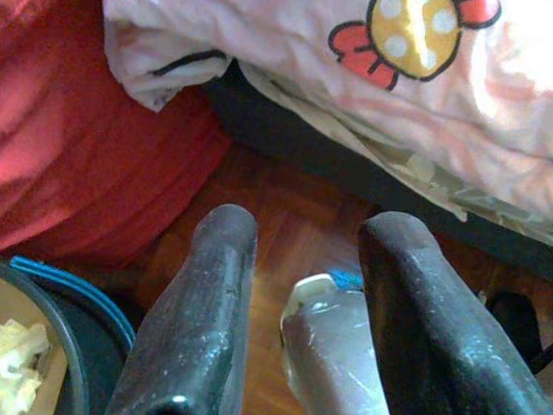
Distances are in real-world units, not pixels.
the spot at pixel (x=94, y=229) distance from the spot at pixel (x=18, y=252) = 4 inches.
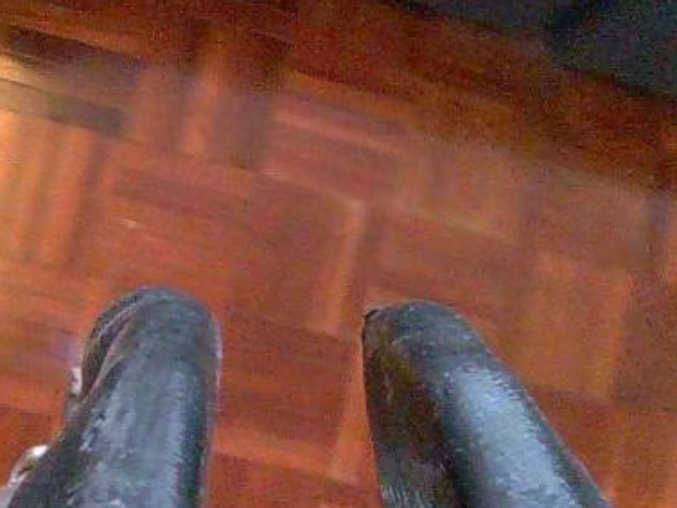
the spot at pixel (x=431, y=424) distance from the spot at pixel (x=58, y=96) = 25 inches.
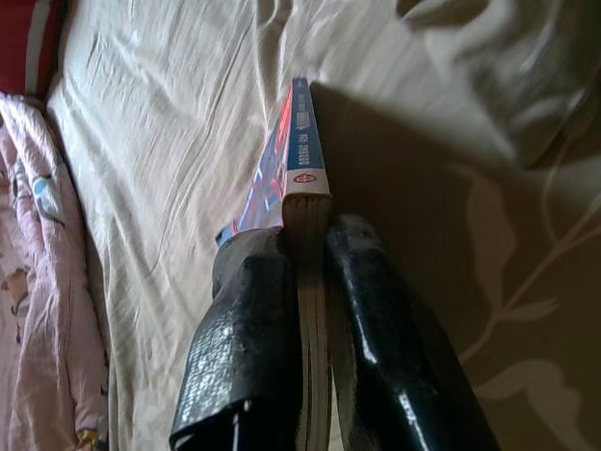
the spot at pixel (x=144, y=340) distance from the spot at pixel (x=177, y=112) = 10 inches.
